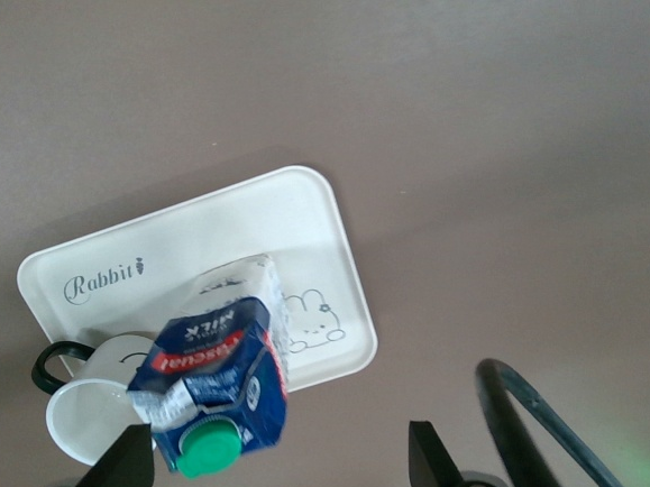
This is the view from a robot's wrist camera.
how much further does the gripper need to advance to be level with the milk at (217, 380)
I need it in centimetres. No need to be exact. roughly 6 cm
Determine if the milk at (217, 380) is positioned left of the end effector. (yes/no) yes
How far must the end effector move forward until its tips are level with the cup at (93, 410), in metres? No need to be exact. roughly 0.24 m
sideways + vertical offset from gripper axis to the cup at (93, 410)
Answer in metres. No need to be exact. left 0.19 m, then down 0.10 m
